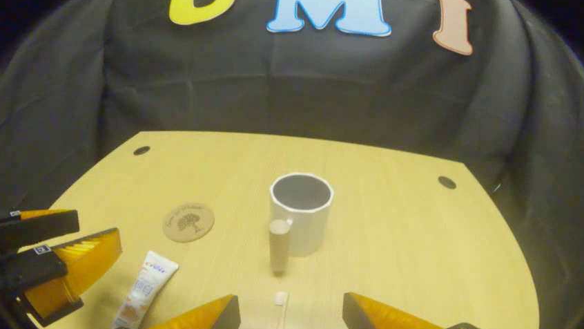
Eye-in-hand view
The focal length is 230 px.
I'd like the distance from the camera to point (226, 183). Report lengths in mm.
440
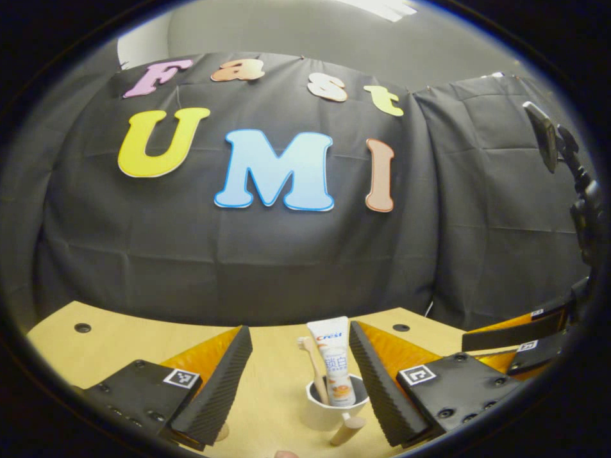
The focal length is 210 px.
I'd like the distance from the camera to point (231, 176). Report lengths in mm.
659
